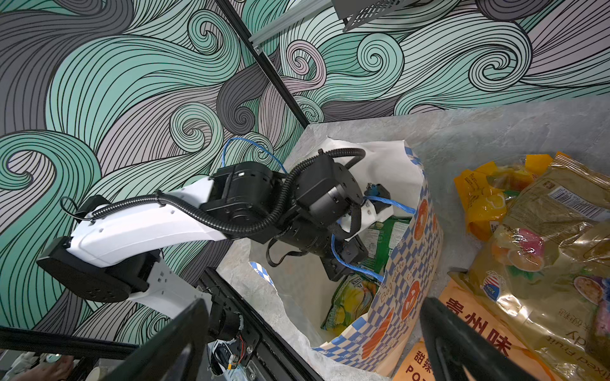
- I'd like the distance from the camera to the point at (413,91). (in centimetres)
- It's roughly 66.5 centimetres from the lens.
- So how far away from us is the point at (371,65) in this picture, in centimetres?
- The depth is 67.6 centimetres.
- Guess how far the point at (437,118) is from the lens. (in centimetres)
- I'd say 63.2 centimetres.
- depth check: the point at (435,158) beyond the point at (125,218)? (Y/N)
- Y
- Say the depth of the point at (348,260). (in centimetres)
- The camera is 31.9 centimetres from the point at (348,260).
- If I'm looking through this camera, how far away is the point at (206,367), in centimetres?
- That's 57.7 centimetres.
- Let me check the distance from the point at (437,118) to the point at (371,65). (in centimetres)
- That's roughly 25.1 centimetres.
